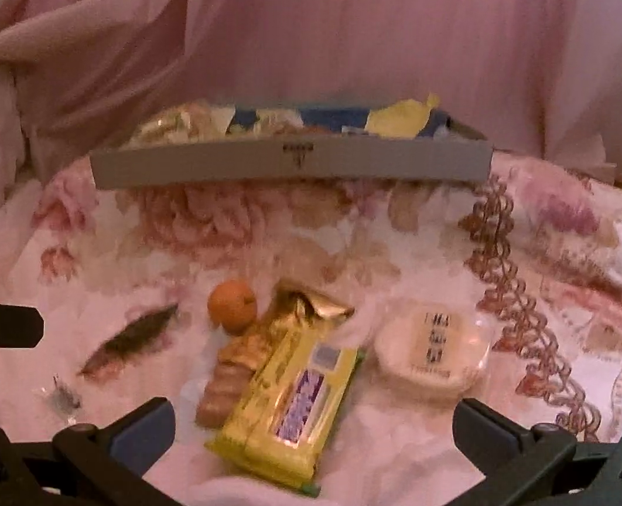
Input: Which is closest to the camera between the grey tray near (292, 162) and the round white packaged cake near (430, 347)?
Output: the round white packaged cake
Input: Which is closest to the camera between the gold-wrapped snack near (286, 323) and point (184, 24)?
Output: the gold-wrapped snack near (286, 323)
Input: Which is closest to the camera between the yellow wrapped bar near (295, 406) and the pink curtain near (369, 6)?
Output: the yellow wrapped bar
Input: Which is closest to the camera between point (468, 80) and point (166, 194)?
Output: point (166, 194)
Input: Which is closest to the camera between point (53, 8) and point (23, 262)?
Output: point (23, 262)
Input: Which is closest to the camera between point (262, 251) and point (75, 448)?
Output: point (75, 448)
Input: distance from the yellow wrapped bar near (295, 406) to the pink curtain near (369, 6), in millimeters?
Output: ~549 mm
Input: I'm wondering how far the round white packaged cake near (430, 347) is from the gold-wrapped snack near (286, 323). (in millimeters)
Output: ~95 mm
